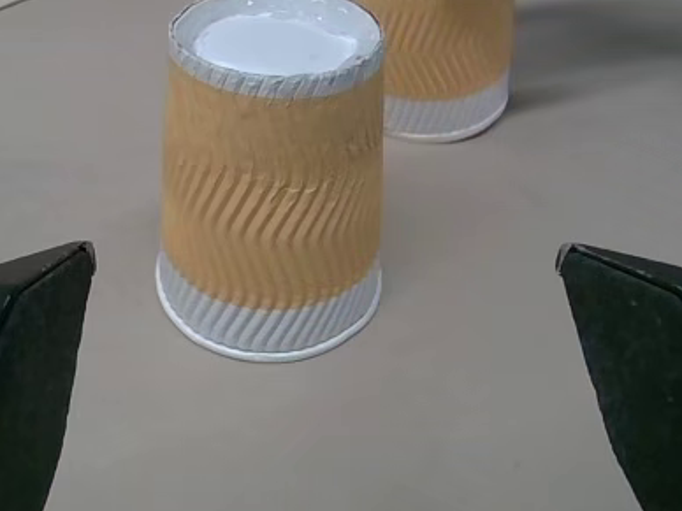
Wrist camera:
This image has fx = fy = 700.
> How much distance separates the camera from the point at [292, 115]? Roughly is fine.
0.16 m.
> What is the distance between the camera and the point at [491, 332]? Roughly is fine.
0.21 m.
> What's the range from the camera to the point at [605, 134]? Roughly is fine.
0.30 m.
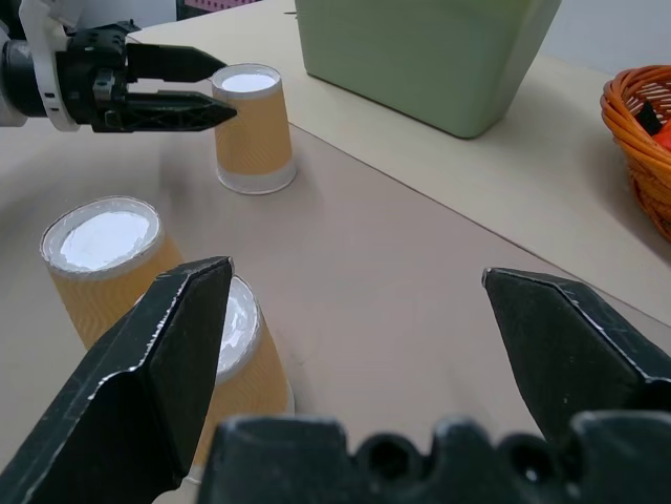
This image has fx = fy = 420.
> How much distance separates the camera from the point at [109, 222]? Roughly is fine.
0.19 m.
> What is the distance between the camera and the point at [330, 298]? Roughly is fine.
0.28 m.
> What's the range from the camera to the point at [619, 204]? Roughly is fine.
0.36 m.
